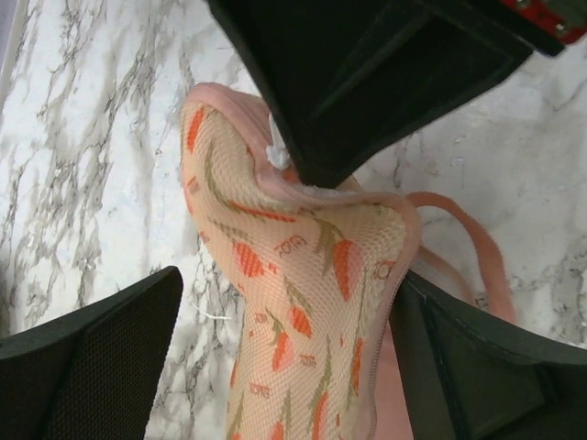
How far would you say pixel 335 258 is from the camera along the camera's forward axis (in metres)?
0.131

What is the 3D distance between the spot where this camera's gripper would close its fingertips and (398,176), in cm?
14.2

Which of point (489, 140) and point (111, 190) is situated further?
point (111, 190)

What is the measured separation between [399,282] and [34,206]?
18.13 inches

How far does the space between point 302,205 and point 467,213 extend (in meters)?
0.149

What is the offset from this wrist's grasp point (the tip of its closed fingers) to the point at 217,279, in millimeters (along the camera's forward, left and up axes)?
(174, 57, -28)

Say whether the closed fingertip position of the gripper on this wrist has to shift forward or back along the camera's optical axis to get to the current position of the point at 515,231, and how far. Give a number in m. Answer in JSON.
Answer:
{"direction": "forward", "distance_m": 0.077}

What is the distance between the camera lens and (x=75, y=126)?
42.7 centimetres

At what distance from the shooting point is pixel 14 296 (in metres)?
0.457

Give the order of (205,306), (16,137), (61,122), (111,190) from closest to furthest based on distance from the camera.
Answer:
(205,306)
(111,190)
(61,122)
(16,137)

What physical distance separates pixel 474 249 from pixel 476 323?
16.2 centimetres

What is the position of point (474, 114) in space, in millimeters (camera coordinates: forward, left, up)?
(242, -111, 65)

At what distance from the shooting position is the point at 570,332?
210mm

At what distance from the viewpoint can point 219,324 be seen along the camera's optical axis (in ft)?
1.045

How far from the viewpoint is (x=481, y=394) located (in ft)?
0.237

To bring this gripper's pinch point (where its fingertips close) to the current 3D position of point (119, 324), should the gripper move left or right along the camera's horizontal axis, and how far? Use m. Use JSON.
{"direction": "left", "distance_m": 0.039}

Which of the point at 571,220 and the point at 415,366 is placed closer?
the point at 415,366

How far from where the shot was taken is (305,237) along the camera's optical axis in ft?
0.432

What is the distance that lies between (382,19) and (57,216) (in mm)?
441

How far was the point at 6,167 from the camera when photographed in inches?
19.15

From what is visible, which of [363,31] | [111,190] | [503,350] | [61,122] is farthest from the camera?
[61,122]

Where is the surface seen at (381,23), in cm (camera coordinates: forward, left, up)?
(8.5, -1.9, 4.2)

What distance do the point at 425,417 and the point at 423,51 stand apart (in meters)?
0.093

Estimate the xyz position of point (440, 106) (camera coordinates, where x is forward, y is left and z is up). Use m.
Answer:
(0.095, -0.036, 0.027)

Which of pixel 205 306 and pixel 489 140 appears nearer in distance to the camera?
pixel 489 140

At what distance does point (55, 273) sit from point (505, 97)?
444 millimetres

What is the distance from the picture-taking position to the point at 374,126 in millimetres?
113
